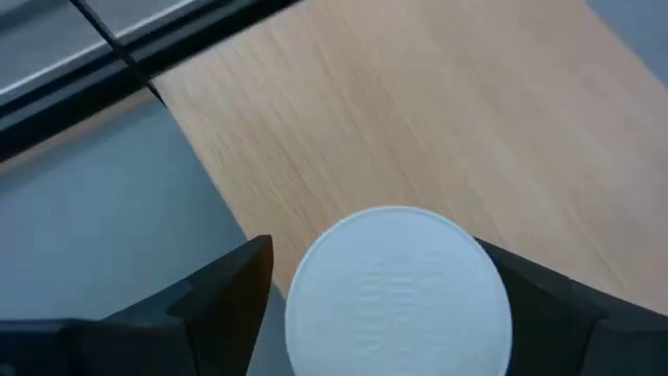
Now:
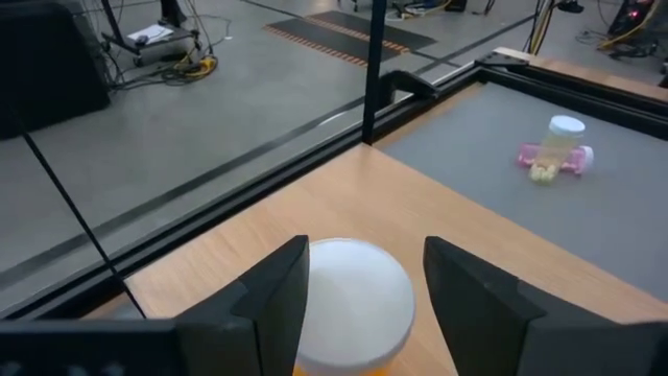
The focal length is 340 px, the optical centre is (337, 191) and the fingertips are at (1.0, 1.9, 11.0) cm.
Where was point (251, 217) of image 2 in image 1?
[313, 18]
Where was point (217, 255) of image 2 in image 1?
[265, 64]
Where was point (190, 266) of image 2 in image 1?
[230, 73]
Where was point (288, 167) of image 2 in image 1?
out of view
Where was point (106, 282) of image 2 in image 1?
[121, 76]
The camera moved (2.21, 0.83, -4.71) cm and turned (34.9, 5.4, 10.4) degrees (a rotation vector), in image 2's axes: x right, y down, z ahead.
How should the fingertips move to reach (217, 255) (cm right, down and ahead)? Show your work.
Same point in image 1: (265, 64)
Lens distortion: small
Without the rotation = (265, 64) rotated by (-34.9, -5.4, -10.4) degrees = (229, 295)
Disparity in y = 295 − 255 = 40 px
Pixels from centre = 295 − 191 = 104 px
Depth = (focal length × move down − pixels from centre × move ahead) / disparity = (340 × 0.83 − 104 × (-4.71)) / 40 = (282.2 − (-489.84)) / 40 = 772.04 / 40 = 19.3 cm
Right of the camera = (x − centre x) × depth / focal length = (217 − 337) × 19.3 / 340 = -6.8 cm
Down from the camera = (y − centre y) × depth / focal length = (255 − 191) × 19.3 / 340 = 3.6 cm
From the fingertips = (right, down, depth) − fingertips = (-6.8, 3.6, 19.3) − (1.0, 1.9, 11.0) = (-7.8, 1.7, 8.3) cm
Between the fingers? no
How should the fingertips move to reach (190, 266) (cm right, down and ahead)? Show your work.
Same point in image 1: (230, 73)
Lens distortion: small
Without the rotation = (230, 73) rotated by (-34.9, -5.4, -10.4) degrees = (192, 311)
Disparity in y = 311 − 266 = 45 px
Pixels from centre = 311 − 191 = 120 px
Depth = (focal length × move down − pixels from centre × move ahead) / disparity = (340 × 0.83 − 120 × (-4.71)) / 45 = (282.2 − (-565.2)) / 45 = 847.4 / 45 = 18.8 cm
Right of the camera = (x − centre x) × depth / focal length = (190 − 337) × 18.8 / 340 = -8.1 cm
Down from the camera = (y − centre y) × depth / focal length = (266 − 191) × 18.8 / 340 = 4.1 cm
From the fingertips = (right, down, depth) − fingertips = (-8.1, 4.1, 18.8) − (1.0, 1.9, 11.0) = (-9.1, 2.2, 7.8) cm
Between the fingers? no
